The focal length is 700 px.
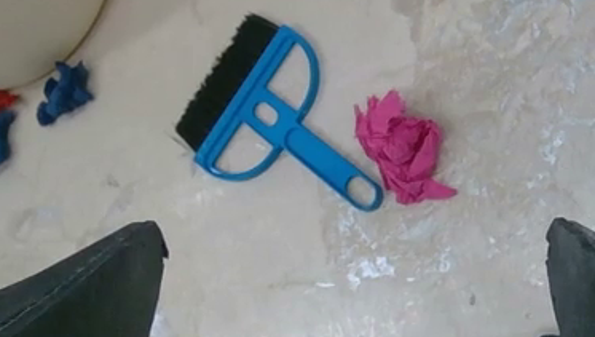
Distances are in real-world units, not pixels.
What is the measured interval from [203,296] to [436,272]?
0.515 feet

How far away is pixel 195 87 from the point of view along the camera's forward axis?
1.582ft

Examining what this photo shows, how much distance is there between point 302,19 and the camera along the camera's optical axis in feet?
1.466

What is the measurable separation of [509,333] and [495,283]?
0.026m

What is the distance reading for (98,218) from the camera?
50.8cm

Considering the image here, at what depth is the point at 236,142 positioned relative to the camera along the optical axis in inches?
17.98

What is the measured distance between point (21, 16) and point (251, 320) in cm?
26.1

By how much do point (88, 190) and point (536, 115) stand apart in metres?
0.322

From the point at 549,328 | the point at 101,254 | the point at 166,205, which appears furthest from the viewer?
the point at 166,205

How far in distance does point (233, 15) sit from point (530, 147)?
224 mm

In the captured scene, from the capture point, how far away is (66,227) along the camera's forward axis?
0.522 metres

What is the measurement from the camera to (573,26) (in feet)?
1.176

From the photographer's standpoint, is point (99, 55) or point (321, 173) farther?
point (99, 55)

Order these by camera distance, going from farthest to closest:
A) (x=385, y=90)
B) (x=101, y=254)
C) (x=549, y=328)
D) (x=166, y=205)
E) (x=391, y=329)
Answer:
1. (x=166, y=205)
2. (x=385, y=90)
3. (x=391, y=329)
4. (x=549, y=328)
5. (x=101, y=254)

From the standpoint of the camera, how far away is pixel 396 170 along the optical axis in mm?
381

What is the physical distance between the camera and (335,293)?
0.405 metres

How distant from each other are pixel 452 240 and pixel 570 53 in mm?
119

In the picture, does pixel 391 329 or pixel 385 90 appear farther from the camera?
pixel 385 90

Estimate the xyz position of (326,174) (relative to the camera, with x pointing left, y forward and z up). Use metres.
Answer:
(-0.018, 0.416, -0.004)

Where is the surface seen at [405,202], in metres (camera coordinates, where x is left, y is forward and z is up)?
(-0.062, 0.388, -0.019)

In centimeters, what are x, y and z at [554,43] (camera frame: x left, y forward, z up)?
(-13.9, 36.2, 6.7)

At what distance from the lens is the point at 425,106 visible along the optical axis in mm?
395

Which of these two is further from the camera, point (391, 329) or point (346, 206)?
point (346, 206)
